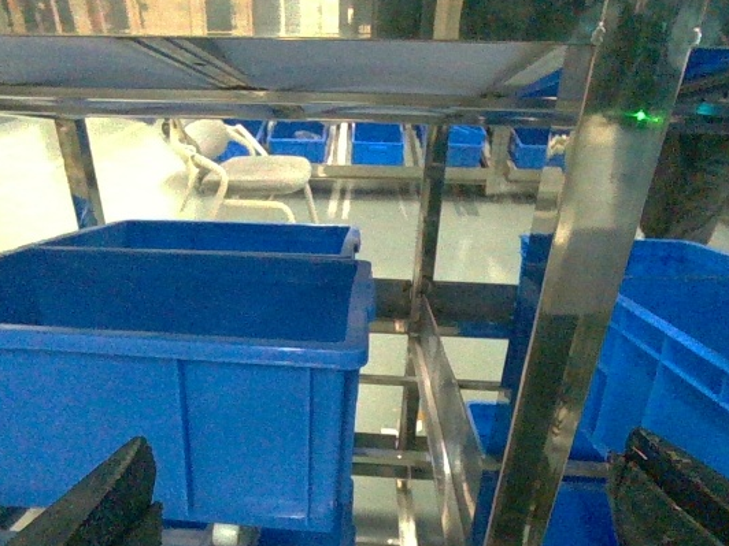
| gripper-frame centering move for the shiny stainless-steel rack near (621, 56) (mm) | right 107, up 54 |
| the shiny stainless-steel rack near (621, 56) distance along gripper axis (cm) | 17 |
